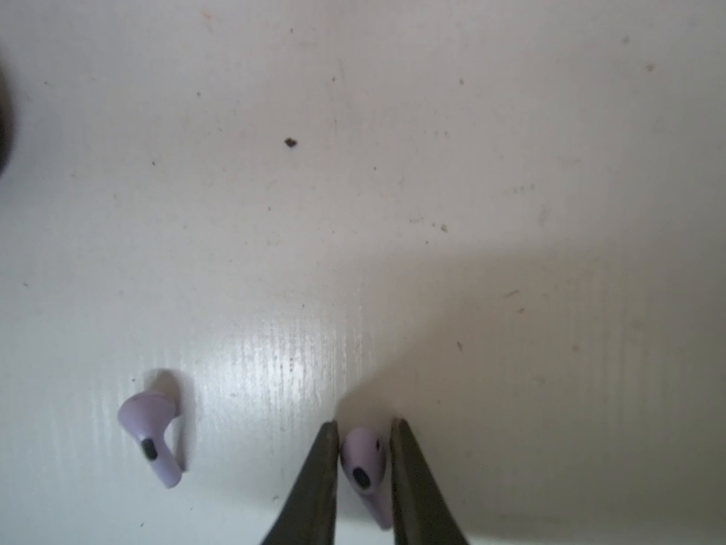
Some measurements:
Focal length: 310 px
### What distance is there between the loose lavender earbud at 150,425 and the spot at 451,116 in m?
about 0.123 metres

### Tell me the distance between the camera and the loose lavender earbud at 150,425. Give it in m.
about 0.095 metres

### Need depth of the spot at 380,469 from the camera. Give it in m.
about 0.094 metres

### Which is at a greater distance from the camera, the spot at 669,46 or the spot at 7,289?
the spot at 7,289

### What's the depth to the spot at 451,116 in m?
about 0.084 metres

### Need depth of the spot at 368,315 from the camera. Give it in m.
about 0.095 metres

### Distance of the spot at 365,226 from the lens in m?
about 0.091 metres

